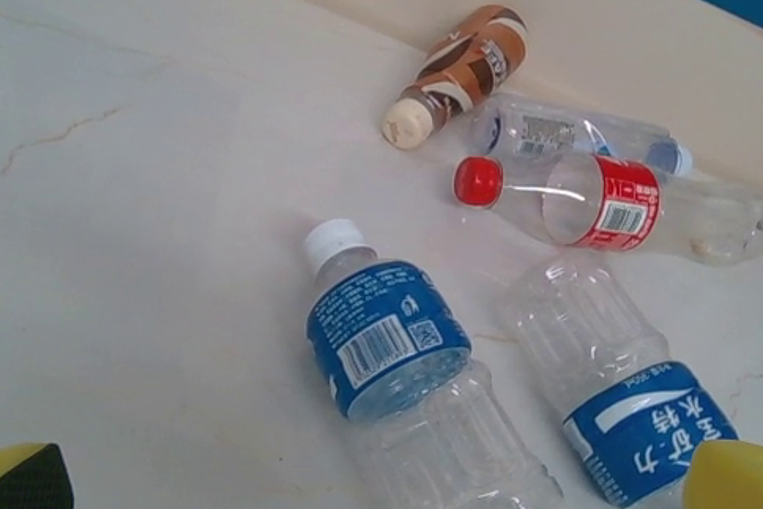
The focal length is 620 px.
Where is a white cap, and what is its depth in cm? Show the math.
Pixel: (407, 125)
Edges: (389, 142), (425, 106)
Size in pixels = √((425 − 389)² + (142 − 106)²) = 51 px
Physical size ≈ 3.4 cm
Distance from the camera = focal length × physical size ÷ size in pixels = 620 × 3.4 ÷ 51 = 41.3 cm
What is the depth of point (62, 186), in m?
0.319
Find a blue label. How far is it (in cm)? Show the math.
Pixel: (636, 434)
Edges: (585, 467), (707, 395)
Size in pixels = √((707 − 585)² + (467 − 395)²) = 142 px
Physical size ≈ 6.4 cm
Distance from the camera = focal length × physical size ÷ size in pixels = 620 × 6.4 ÷ 142 = 27.9 cm
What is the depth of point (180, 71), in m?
0.412
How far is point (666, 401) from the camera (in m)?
0.275
